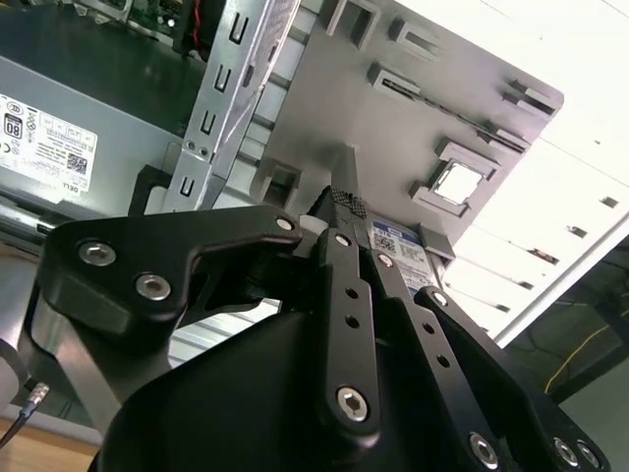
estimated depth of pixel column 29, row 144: 0.21 m
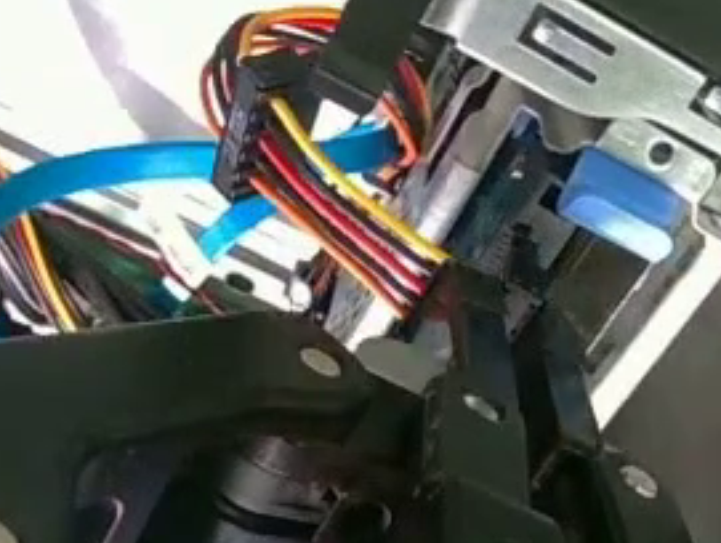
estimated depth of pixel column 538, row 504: 0.13 m
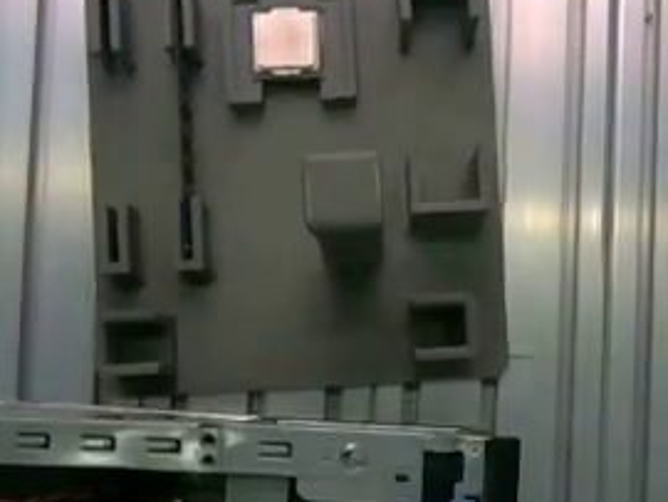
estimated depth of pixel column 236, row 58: 0.52 m
